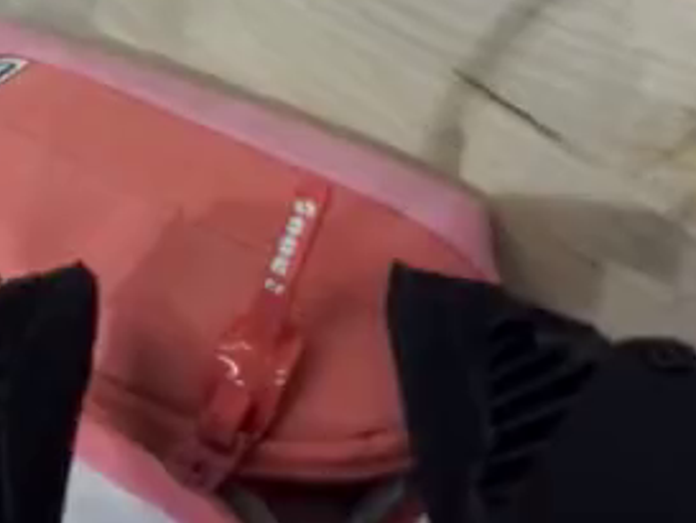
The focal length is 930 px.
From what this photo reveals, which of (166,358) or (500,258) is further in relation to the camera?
(500,258)

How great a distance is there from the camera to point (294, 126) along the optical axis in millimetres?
251

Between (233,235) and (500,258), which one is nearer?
(233,235)

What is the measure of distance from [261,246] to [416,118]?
0.196 feet

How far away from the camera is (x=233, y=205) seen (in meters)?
0.226

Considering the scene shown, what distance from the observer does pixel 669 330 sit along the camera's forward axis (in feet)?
0.779

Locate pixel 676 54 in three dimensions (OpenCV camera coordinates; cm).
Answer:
(7.3, -4.7, 21.8)

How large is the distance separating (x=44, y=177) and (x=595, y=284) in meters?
0.142

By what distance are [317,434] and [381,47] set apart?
105mm

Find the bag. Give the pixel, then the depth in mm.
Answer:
(75, 213), 229 mm

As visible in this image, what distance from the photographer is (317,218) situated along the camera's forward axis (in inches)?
8.70

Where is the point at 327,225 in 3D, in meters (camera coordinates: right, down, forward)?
(-0.005, -0.009, 0.224)

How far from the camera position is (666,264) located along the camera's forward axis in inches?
9.16

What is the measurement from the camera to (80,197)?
230 mm

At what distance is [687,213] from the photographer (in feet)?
0.746

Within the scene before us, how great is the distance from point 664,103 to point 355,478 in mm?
110

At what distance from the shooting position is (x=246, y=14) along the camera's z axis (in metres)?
0.262

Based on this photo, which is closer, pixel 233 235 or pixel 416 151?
pixel 233 235
